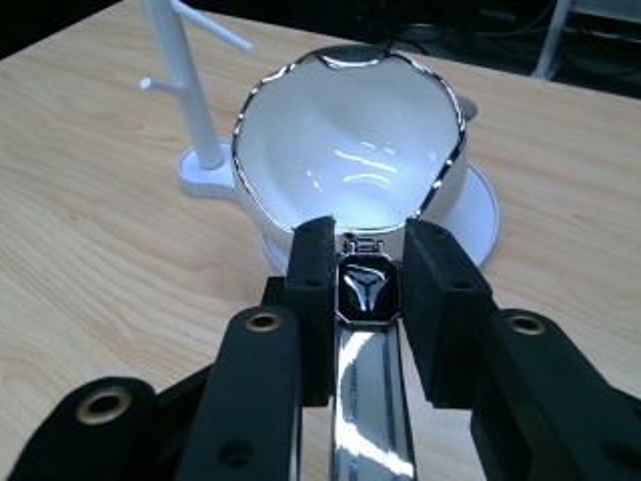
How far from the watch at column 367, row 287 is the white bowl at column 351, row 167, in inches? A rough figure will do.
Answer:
8 in
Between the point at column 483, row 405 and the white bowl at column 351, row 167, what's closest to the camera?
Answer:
The point at column 483, row 405
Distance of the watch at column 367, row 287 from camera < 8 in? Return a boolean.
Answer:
True
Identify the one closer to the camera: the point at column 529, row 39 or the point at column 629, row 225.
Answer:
The point at column 629, row 225
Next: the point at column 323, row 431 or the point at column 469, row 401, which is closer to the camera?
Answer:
The point at column 469, row 401
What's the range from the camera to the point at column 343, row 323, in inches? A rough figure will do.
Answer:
4 in
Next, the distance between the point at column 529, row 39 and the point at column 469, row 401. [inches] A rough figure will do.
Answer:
80 in
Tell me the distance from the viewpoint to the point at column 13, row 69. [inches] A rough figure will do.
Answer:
22 in
